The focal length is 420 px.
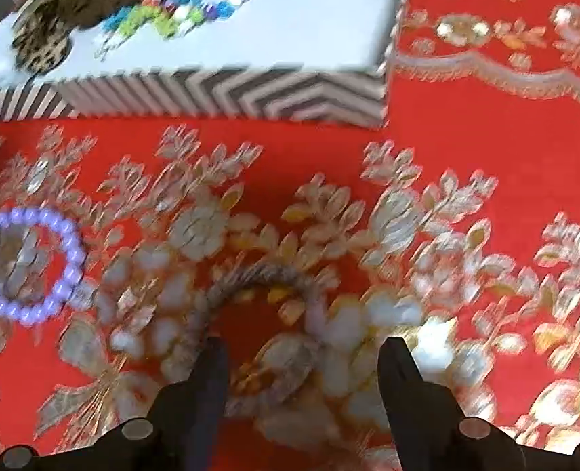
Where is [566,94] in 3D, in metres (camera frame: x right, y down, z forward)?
(0.136, -0.070, 0.165)

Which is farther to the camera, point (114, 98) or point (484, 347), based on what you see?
point (114, 98)

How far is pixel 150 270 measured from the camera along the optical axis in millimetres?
175

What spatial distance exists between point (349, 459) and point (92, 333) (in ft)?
0.398

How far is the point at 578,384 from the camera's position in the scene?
0.118m

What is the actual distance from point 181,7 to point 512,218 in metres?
0.218

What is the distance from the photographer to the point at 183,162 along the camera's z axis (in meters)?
0.194

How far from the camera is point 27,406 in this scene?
0.532ft

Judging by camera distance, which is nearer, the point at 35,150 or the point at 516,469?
the point at 516,469

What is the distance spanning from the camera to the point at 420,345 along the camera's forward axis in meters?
0.139

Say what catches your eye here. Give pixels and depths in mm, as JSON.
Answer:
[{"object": "scrunchie", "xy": [253, 332], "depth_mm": 154}]

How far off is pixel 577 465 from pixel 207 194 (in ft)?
0.554

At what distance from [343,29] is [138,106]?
116mm

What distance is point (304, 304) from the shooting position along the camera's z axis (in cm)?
15.5

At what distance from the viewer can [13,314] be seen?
184 mm

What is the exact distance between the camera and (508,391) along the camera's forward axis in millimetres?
125

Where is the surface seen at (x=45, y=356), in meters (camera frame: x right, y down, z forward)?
(-0.118, 0.057, 0.170)
